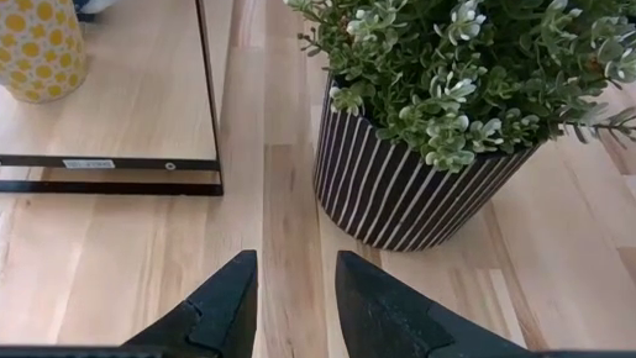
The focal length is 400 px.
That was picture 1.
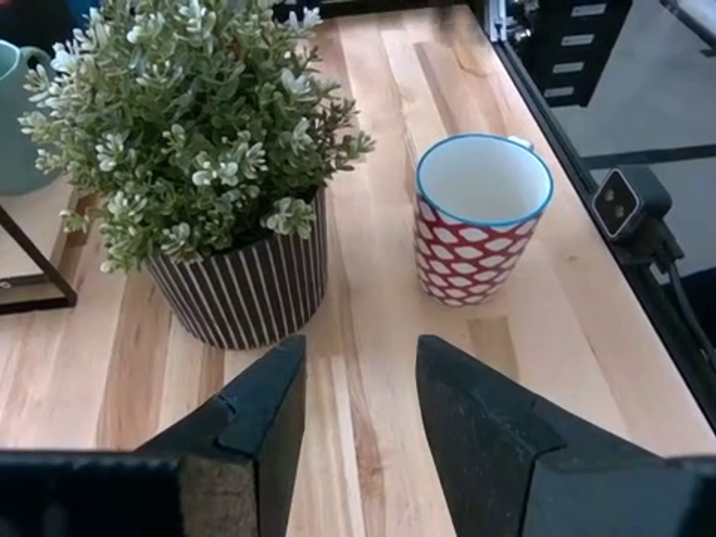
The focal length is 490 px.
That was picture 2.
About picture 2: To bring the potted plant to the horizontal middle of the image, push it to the right.
